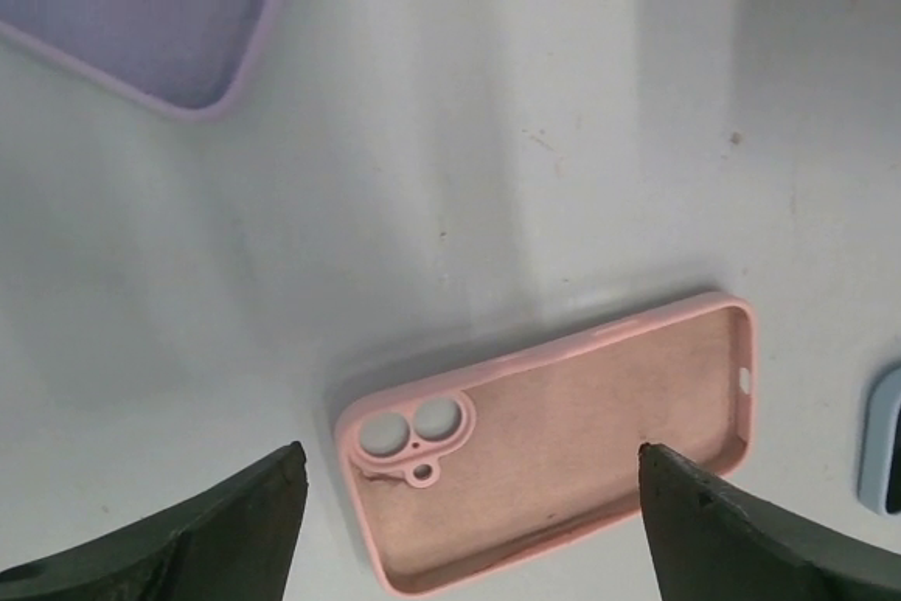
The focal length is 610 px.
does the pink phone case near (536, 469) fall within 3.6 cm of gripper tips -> Nope.
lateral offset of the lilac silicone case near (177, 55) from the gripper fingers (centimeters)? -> The left-right offset of the lilac silicone case near (177, 55) with respect to the end effector is 6.8 cm left.
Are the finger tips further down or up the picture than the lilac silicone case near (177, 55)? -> In the picture, the finger tips appear further down.
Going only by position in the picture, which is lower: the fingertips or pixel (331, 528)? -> Pixel (331, 528) is lower in the picture.
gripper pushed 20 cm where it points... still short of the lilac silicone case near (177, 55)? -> Nope.
